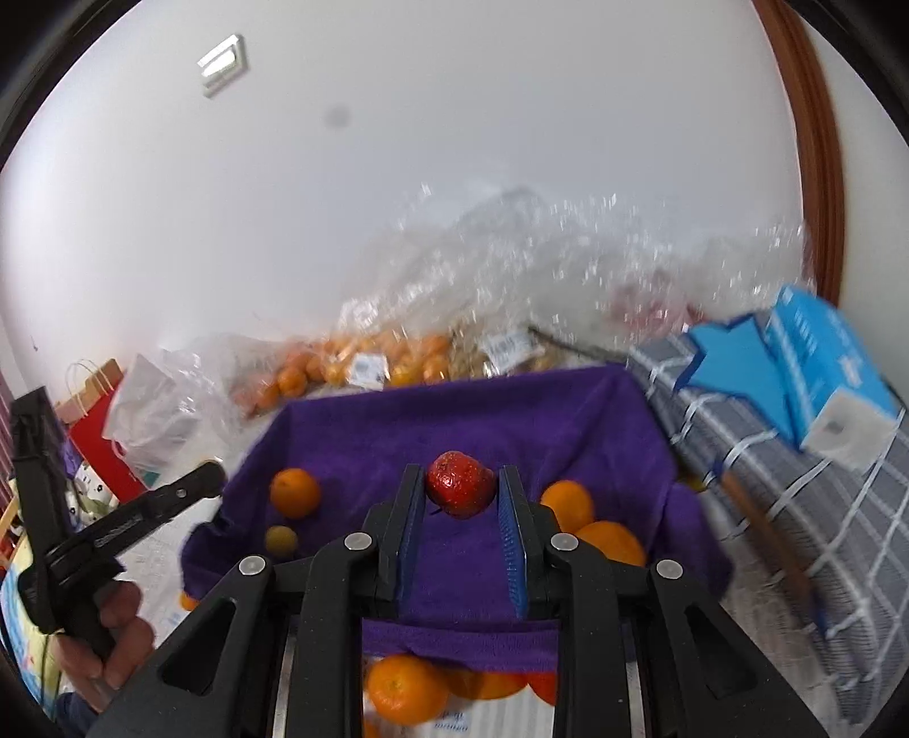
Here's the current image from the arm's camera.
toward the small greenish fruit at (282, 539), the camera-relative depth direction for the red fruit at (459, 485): farther
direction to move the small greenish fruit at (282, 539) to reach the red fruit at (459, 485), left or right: right
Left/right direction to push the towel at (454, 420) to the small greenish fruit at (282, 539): left.
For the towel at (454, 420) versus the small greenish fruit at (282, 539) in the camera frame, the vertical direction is up.
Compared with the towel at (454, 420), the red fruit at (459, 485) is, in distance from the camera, closer.
